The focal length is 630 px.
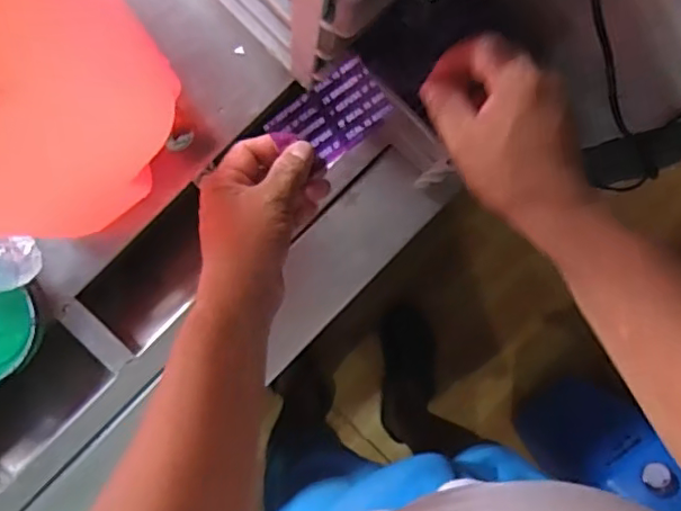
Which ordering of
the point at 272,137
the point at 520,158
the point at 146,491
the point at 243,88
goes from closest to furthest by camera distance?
the point at 146,491 → the point at 520,158 → the point at 272,137 → the point at 243,88

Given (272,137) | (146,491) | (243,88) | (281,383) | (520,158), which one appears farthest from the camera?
(281,383)

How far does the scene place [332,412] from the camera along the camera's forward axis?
119.1 centimetres

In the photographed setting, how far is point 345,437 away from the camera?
119.0cm

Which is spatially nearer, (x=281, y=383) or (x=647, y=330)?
(x=647, y=330)

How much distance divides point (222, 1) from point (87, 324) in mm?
313

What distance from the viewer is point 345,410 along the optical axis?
1.201 metres

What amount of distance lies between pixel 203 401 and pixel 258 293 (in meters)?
0.074

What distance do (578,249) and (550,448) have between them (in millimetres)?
838

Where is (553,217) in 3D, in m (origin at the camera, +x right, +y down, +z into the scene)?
(0.117, -0.021, 0.345)

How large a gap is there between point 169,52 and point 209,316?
30.7 cm

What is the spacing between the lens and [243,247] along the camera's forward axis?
15.02 inches

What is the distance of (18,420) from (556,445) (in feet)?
2.693

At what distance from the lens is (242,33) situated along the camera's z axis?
0.574 m

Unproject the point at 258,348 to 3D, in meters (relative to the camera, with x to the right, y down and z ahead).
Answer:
(-0.050, 0.057, 0.388)

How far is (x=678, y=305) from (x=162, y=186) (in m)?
0.429

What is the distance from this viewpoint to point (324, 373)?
1131 mm

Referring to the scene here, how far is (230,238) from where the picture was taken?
38.4 cm

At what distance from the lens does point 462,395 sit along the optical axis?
1.179 meters

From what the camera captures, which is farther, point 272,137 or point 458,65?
point 272,137

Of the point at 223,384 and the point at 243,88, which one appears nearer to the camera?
the point at 223,384

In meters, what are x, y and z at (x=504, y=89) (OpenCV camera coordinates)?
(0.093, -0.094, 0.357)

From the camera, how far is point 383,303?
1.125m
